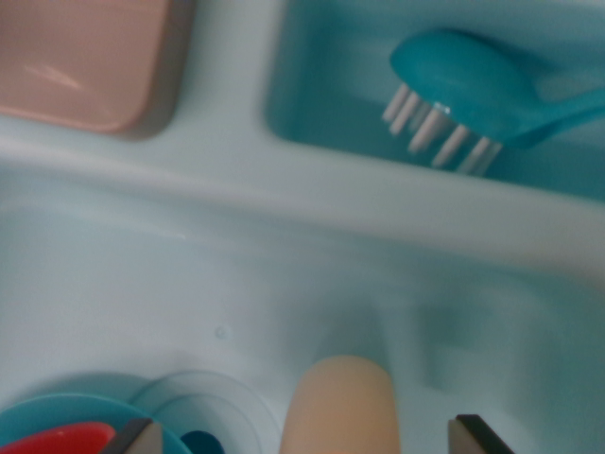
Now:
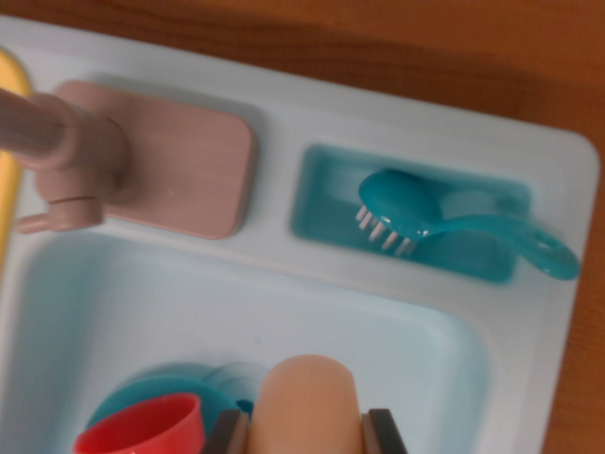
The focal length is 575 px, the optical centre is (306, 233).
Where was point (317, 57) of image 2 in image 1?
out of view
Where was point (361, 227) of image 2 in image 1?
[394, 131]
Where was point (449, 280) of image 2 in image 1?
[573, 212]
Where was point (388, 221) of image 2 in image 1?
[448, 110]
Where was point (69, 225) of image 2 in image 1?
out of view
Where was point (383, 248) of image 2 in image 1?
[435, 163]
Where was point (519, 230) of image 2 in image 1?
out of view
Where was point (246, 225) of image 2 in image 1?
[178, 113]
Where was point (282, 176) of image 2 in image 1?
[246, 16]
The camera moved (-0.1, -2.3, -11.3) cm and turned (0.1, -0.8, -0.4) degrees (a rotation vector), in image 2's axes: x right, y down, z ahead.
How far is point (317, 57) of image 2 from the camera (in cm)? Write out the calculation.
In image 1: out of view, so can't triangulate
Depth ≈ 33.6 cm
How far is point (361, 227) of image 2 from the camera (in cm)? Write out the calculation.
In image 1: (394, 131)
Lens distortion: small
With the camera's turn undone = (394, 131) rotated by (-0.1, 0.8, 0.4) degrees = (403, 132)
Shift in y = 132 − 227 = -95 px
Pixels from centre = 132 − 233 = -101 px
Depth = (focal length × move down − pixels from centre × move ahead) ÷ shift = (575 × (-2.3) − (-101) × (-11.3)) ÷ (-95) = (-1322.5 − 1141.3) ÷ (-95) = -2463.8 ÷ (-95) = 25.9 cm
